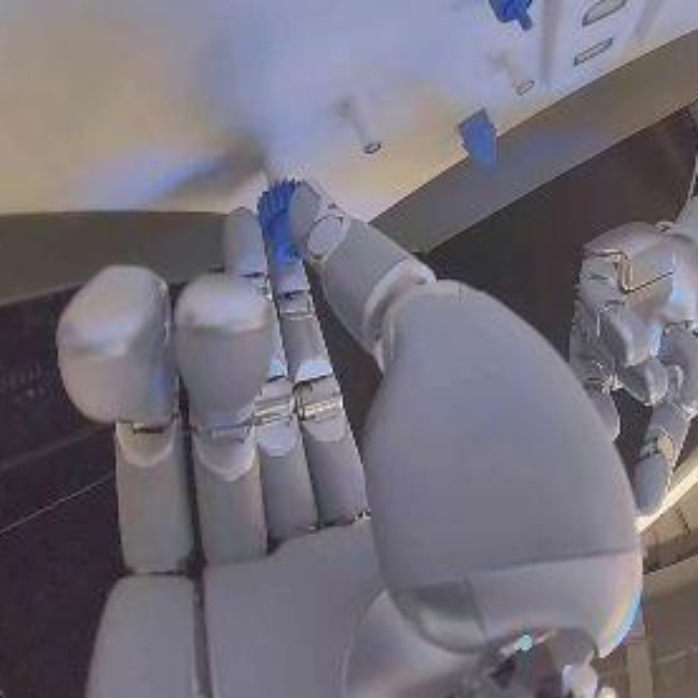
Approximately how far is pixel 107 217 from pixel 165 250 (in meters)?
0.054

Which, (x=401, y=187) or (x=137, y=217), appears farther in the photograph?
(x=401, y=187)

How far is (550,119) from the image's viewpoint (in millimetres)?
226

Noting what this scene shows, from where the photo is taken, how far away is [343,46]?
0.092 m

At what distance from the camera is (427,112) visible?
0.153m

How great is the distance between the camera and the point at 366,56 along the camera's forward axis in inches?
3.93

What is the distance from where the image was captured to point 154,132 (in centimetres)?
8.9

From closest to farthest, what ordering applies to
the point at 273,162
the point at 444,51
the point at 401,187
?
the point at 444,51 < the point at 273,162 < the point at 401,187

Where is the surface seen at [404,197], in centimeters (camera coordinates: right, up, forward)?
(4.7, 10.4, 27.6)

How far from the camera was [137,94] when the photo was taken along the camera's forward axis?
2.85 inches

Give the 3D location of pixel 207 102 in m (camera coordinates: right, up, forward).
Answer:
(-0.045, 0.060, 0.089)

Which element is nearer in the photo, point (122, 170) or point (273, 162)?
point (122, 170)

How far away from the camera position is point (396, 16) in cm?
8.6

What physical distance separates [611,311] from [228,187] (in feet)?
0.578

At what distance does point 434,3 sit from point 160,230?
0.140m

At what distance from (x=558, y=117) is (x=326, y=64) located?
239 millimetres

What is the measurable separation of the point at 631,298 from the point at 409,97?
16.8 centimetres

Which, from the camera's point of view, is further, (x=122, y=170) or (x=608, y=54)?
(x=608, y=54)

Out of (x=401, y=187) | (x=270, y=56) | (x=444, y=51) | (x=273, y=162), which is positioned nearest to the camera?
(x=270, y=56)

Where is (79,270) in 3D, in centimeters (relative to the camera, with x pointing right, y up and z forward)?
(-13.2, 2.8, 13.5)

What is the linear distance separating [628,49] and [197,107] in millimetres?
246

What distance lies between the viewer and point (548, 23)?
102 mm

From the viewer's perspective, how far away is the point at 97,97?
65 millimetres
